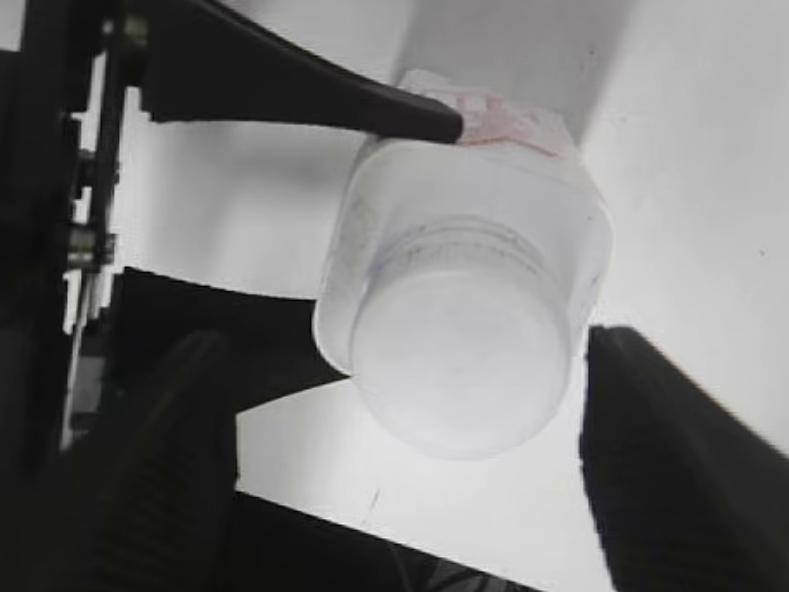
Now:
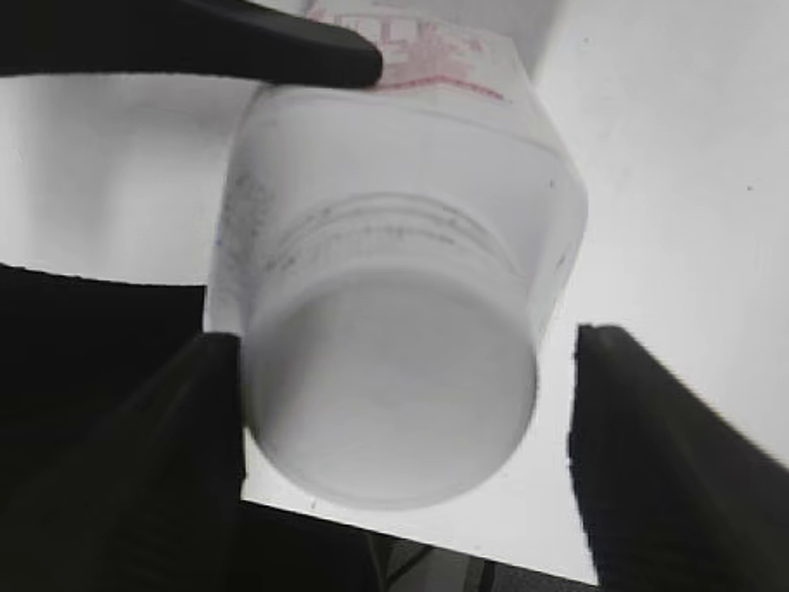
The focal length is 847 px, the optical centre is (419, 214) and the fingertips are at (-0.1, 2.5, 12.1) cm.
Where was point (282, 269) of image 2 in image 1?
[389, 266]
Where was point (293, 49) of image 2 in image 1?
[401, 112]
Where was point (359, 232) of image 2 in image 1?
[444, 245]
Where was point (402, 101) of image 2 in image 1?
[480, 152]
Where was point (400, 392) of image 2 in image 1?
[467, 362]
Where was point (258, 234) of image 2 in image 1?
[366, 246]
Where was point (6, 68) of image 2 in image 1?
[206, 115]
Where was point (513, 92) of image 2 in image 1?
[562, 152]
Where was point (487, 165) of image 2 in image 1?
[541, 202]
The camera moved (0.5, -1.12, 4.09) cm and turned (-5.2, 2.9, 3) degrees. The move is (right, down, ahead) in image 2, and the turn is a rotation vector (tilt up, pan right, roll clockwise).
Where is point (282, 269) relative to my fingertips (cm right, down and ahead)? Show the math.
Same point in image 1: (389, 266)
Lens distortion: small
With the camera's turn undone = (389, 266) rotated by (5.2, -2.9, -3) degrees = (347, 192)
Disparity in y = 192 - 269 = -77 px
Pixels from centre = 192 - 214 = -22 px
Depth = (focal length * move down - pixels from centre * move ahead) / disparity = (847 * (-1.12) - (-22) * 4.09) / (-77) = (-948.64 - (-89.98)) / (-77) = -858.66 / (-77) = 11.2 cm
Right of the camera = (x - centre x) * depth / focal length = (282 - 419) * 11.2 / 847 = -1.8 cm
Down from the camera = (y - centre y) * depth / focal length = (269 - 214) * 11.2 / 847 = 0.7 cm
Offset = (right, down, depth) - fingertips = (-1.8, 0.7, 11.2) - (-0.1, 2.5, 12.1) = (-1.7, -1.8, -0.9) cm
Between the fingers? no
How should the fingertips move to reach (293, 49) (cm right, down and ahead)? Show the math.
Same point in image 1: (401, 112)
Lens distortion: small
With the camera's turn undone = (401, 112) rotated by (5.2, -2.9, -3) degrees = (350, 35)
Disparity in x = 350 - 293 = 57 px
Pixels from centre = 350 - 419 = -69 px
Depth = (focal length * move right - pixels from centre * move ahead) / disparity = (847 * 0.5 - (-69) * 4.09) / 57 = (423.5 - (-282.21)) / 57 = 705.71 / 57 = 12.4 cm
Right of the camera = (x - centre x) * depth / focal length = (293 - 419) * 12.4 / 847 = -1.8 cm
Down from the camera = (y - centre y) * depth / focal length = (49 - 214) * 12.4 / 847 = -2.4 cm
Offset = (right, down, depth) - fingertips = (-1.8, -2.4, 12.4) - (-0.1, 2.5, 12.1) = (-1.7, -4.9, 0.3) cm
Between the fingers? no
